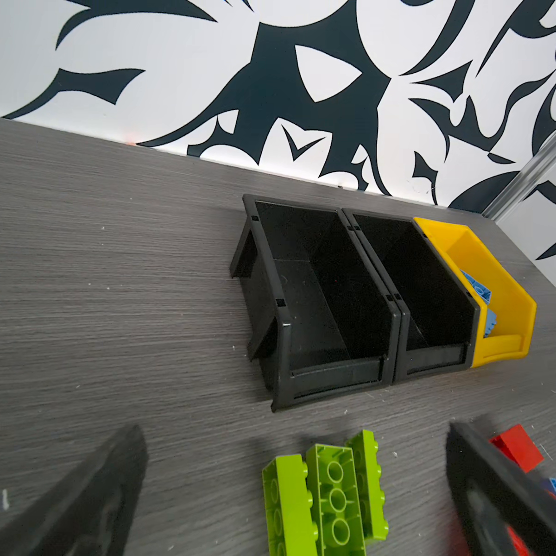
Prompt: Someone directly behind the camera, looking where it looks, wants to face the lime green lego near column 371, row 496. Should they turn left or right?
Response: right

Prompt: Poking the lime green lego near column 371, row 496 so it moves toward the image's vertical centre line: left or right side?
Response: right

